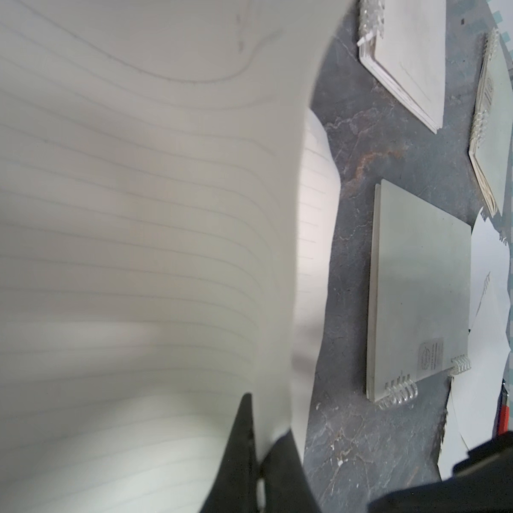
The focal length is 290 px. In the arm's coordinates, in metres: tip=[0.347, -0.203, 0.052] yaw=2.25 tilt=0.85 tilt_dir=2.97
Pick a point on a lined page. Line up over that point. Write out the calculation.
Lined page: at (71, 154)
Where the gripper would land: (206, 381)
Error right in the image ≈ -0.050 m
Error up in the image ≈ 0.078 m
Image right, in the arm's axes = (cos(yaw), sin(yaw)) = (cos(2.25), sin(2.25)) = (-0.628, 0.778)
Image up, in the arm's axes = (-sin(yaw), cos(yaw)) = (-0.778, -0.628)
Move = error right × image right + error up × image up = -0.050 × (-0.628, 0.778) + 0.078 × (-0.778, -0.628) = (-0.029, -0.088) m
Target = tip + move = (0.347, -0.203) + (-0.029, -0.088) = (0.318, -0.291) m
Length of the move = √((-0.029)² + (-0.088)²) = 0.093 m
Lined up to begin with (within 0.02 m)? 0.093 ≥ 0.02, so no
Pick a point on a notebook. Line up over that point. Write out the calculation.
Notebook: at (419, 264)
Where the gripper would land: (206, 381)
Error right in the image ≈ 0.214 m
Error up in the image ≈ 0.044 m
Image right, in the arm's axes = (cos(yaw), sin(yaw)) = (cos(2.25), sin(2.25)) = (-0.628, 0.778)
Image up, in the arm's axes = (-sin(yaw), cos(yaw)) = (-0.778, -0.628)
Move = error right × image right + error up × image up = 0.214 × (-0.628, 0.778) + 0.044 × (-0.778, -0.628) = (-0.169, 0.139) m
Target = tip + move = (0.347, -0.203) + (-0.169, 0.139) = (0.178, -0.064) m
Length of the move = √((-0.169)² + 0.139²) = 0.219 m
Lined up to begin with (within 0.02 m)? 0.219 ≥ 0.02, so no
